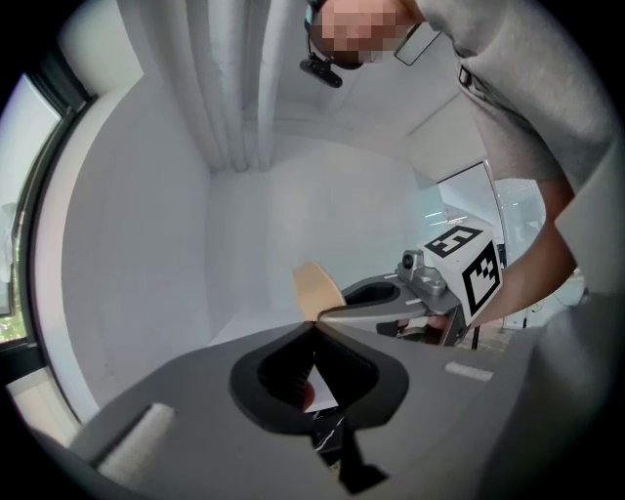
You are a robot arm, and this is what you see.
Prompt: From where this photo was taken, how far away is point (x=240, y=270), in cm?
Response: Measured from the camera, point (x=240, y=270) is 107.1 cm away.

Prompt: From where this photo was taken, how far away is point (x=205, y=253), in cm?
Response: Measured from the camera, point (x=205, y=253) is 100.7 cm away.

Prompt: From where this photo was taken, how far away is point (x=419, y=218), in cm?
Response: Measured from the camera, point (x=419, y=218) is 150.1 cm away.

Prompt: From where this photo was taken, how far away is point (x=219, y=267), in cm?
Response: Measured from the camera, point (x=219, y=267) is 103.2 cm away.

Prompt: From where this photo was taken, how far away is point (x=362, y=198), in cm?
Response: Measured from the camera, point (x=362, y=198) is 131.7 cm away.

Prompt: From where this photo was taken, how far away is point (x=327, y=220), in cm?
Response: Measured from the camera, point (x=327, y=220) is 123.2 cm away.

